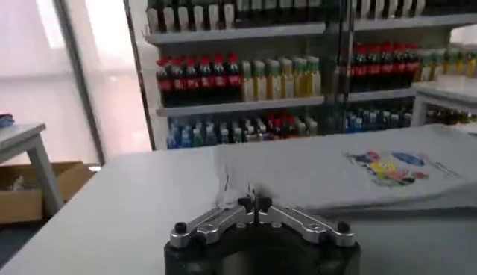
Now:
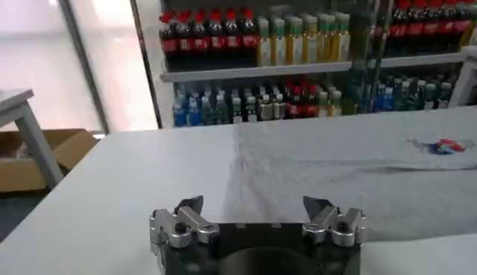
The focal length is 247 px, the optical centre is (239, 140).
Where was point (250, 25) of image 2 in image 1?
[235, 67]
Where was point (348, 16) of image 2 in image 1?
[317, 59]
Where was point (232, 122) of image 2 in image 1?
hidden
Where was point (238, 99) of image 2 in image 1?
[226, 131]
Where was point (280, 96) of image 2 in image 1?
[264, 127]
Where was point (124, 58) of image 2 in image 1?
[123, 96]
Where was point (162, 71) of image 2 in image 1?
[158, 107]
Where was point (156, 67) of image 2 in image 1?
[153, 104]
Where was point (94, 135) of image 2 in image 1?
[90, 168]
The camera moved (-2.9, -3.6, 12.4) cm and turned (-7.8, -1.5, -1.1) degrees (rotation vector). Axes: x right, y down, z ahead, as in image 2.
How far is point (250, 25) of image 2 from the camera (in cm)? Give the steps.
Same point in image 1: (235, 67)
Lens distortion: small
With the camera's turn undone = (235, 67) rotated by (7.8, 1.5, 1.1) degrees = (243, 29)
Disparity in x = 243 - 250 = -7 px, too small to triangulate
Estimated depth: about 107.8 cm
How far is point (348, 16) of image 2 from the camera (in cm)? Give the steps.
Same point in image 1: (317, 59)
Lens distortion: small
With the camera's turn undone = (317, 59) rotated by (7.8, 1.5, 1.1) degrees = (331, 21)
Disparity in x = 331 - 348 = -17 px
Pixels from centre = 331 - 239 = 92 px
Depth = (focal length * move right - pixels from centre * move ahead) / disparity = (247 * (-2.9) - 92 * 12.4) / (-17) = (-716.3 - 1140.8) / (-17) = -1857.1 / (-17) = 109.2 cm
